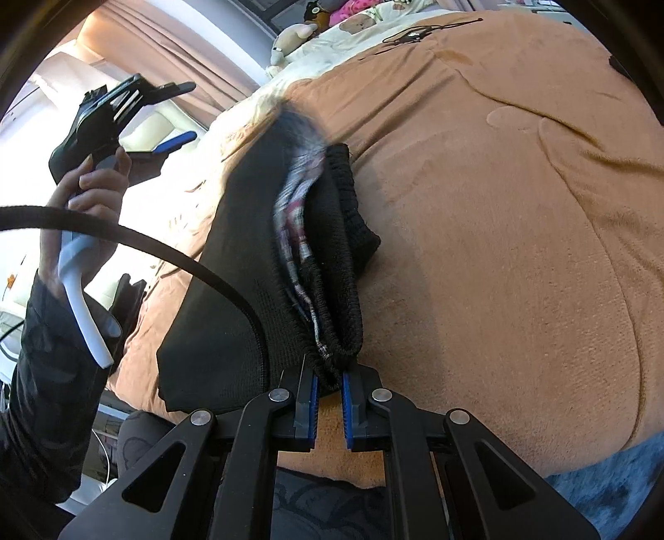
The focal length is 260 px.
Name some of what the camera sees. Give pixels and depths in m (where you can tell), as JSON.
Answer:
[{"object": "bed", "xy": [519, 249], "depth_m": 0.107}, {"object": "pants", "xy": [257, 266]}]

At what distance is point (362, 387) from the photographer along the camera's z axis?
0.277 ft

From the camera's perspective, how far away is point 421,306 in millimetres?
130

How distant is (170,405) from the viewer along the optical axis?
182 mm

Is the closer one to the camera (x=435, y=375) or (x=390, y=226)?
(x=435, y=375)

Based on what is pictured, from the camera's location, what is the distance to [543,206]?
0.348 ft

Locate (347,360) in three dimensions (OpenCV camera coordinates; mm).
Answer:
(8, 34, 99)

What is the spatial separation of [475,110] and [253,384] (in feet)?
0.968

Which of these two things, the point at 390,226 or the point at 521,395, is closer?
the point at 521,395

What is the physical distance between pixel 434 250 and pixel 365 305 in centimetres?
5.3

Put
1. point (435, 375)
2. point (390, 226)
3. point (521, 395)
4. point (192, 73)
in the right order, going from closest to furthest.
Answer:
point (521, 395) → point (435, 375) → point (390, 226) → point (192, 73)

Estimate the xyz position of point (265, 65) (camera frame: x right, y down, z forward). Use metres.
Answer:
(-0.396, -1.328, 1.211)

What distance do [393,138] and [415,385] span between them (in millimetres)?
234

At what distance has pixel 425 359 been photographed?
0.113 meters

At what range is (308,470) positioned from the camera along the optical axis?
4.72 inches

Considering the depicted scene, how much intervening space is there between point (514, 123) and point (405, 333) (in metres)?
0.196

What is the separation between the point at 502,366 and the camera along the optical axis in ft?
0.284

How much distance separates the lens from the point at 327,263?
0.121 metres
